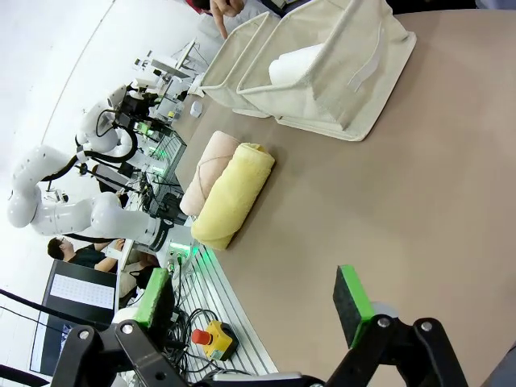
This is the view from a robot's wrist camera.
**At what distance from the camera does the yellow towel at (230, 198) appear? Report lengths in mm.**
542 mm

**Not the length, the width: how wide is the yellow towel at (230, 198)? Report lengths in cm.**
8.7 cm

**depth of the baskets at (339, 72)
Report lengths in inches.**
13.5 in

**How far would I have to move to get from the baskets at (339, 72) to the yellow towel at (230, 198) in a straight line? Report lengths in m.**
0.300 m

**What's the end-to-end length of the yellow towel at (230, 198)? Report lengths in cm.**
22.7 cm

